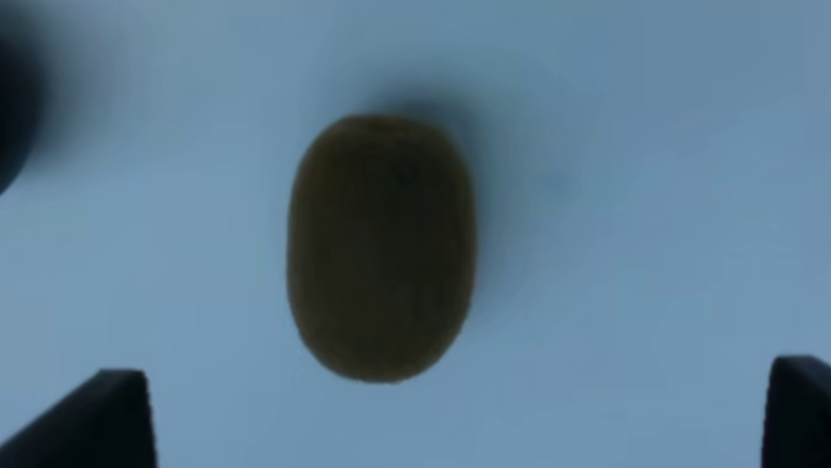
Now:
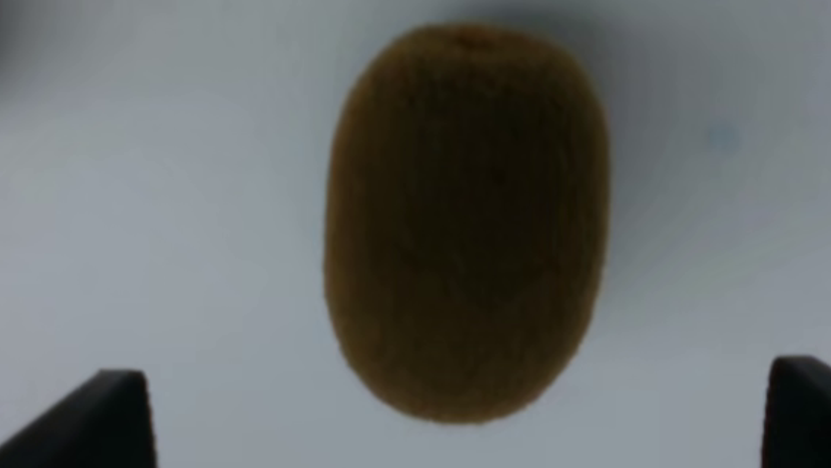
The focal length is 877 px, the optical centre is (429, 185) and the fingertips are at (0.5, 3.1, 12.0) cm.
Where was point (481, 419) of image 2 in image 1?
[393, 377]
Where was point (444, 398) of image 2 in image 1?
[367, 362]
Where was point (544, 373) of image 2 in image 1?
[437, 345]
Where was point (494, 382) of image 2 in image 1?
[401, 350]
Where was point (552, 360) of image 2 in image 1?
[442, 336]
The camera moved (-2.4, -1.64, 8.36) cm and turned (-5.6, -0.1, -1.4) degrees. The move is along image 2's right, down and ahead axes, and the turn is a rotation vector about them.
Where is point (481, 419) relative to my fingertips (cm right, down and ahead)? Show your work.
Same point in image 1: (393, 377)
Lens distortion: small
Without the rotation = (393, 377) rotated by (5.6, 0.1, 1.4) degrees = (392, 288)
Shift in y = 288 - 419 = -131 px
Pixels from centre = 288 - 185 = 103 px
Depth = (focal length * move down - pixels from centre * move ahead) / shift = (877 * (-1.64) - 103 * 8.36) / (-131) = (-1438.28 - 861.08) / (-131) = -2299.36 / (-131) = 17.6 cm
Right of the camera = (x - centre x) * depth / focal length = (481 - 429) * 17.6 / 877 = 1.0 cm
Down from the camera = (y - centre y) * depth / focal length = (419 - 185) * 17.6 / 877 = 4.7 cm
Offset = (right, down, depth) - fingertips = (1.0, 4.7, 17.6) - (0.5, 3.1, 12.0) = (0.5, 1.6, 5.6) cm
Between the fingers? no
